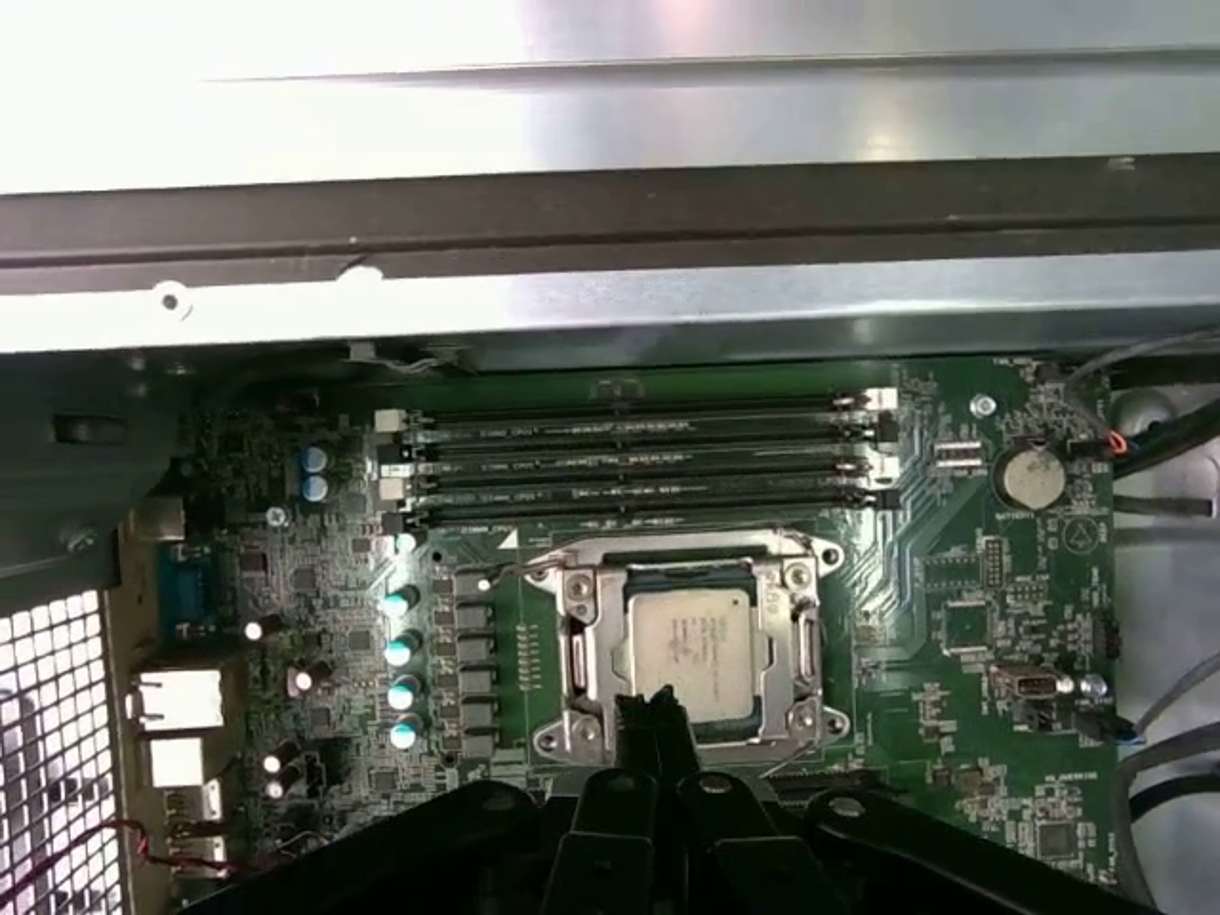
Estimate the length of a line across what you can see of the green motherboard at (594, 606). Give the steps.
Actual size ≈ 29.3 cm
Edges: (209, 596), (1112, 621)
Size in pixels = sqrt((1112 - 209)^2 + (621 - 596)^2) = 903 px
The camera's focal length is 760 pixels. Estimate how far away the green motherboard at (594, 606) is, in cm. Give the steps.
Depth = focal length * actual size / size in pixels = 760 * 29.3 / 903 = 24.7 cm
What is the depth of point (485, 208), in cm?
8.9
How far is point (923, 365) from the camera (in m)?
0.244
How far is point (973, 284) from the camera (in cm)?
9.3
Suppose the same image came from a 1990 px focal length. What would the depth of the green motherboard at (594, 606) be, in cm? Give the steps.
Depth = focal length * actual size / size in pixels = 1990 * 29.3 / 903 = 64.6 cm
